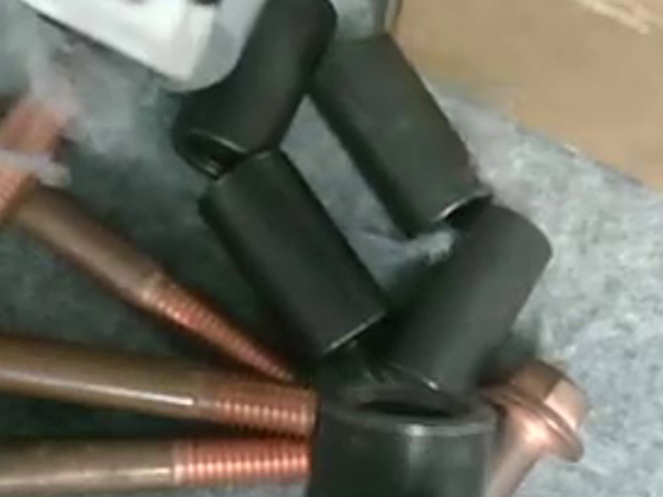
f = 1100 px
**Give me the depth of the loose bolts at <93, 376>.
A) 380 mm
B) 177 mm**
B) 177 mm

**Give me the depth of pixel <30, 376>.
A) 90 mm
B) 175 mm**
B) 175 mm

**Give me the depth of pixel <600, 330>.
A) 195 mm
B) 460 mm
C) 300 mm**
A) 195 mm

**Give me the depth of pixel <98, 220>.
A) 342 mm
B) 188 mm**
B) 188 mm

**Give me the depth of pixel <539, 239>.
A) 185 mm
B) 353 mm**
A) 185 mm

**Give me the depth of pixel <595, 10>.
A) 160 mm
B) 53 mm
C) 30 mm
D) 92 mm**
A) 160 mm

